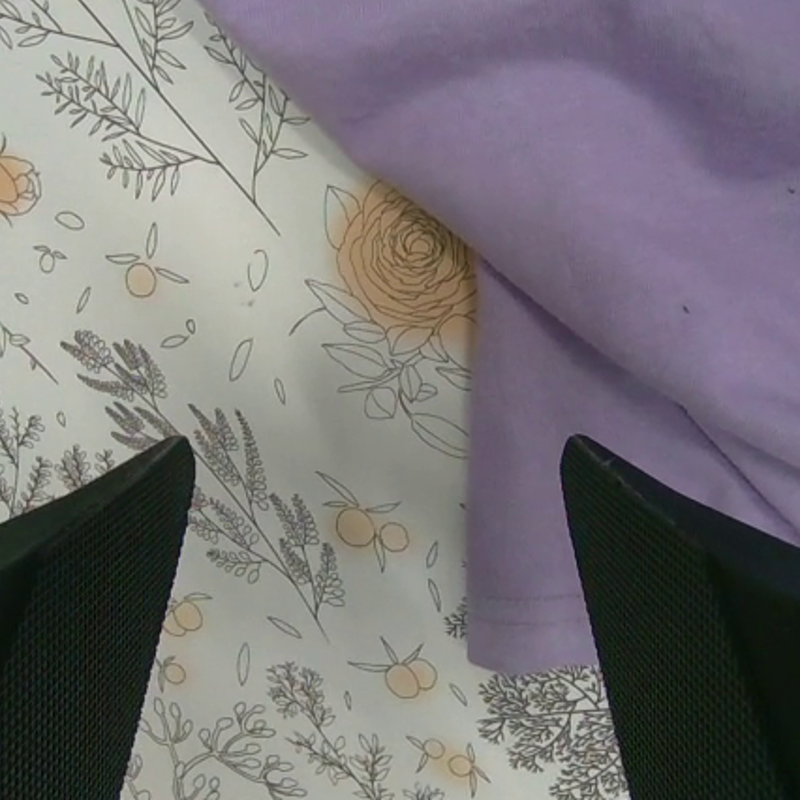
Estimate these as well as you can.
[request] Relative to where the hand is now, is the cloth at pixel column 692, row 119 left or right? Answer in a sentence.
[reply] For alignment with the cloth at pixel column 692, row 119, the direction of travel is right.
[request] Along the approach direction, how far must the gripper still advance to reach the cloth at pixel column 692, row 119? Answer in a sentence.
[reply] The cloth at pixel column 692, row 119 lies ahead of the gripper tips, along the gripper axis, by 0.069 m.
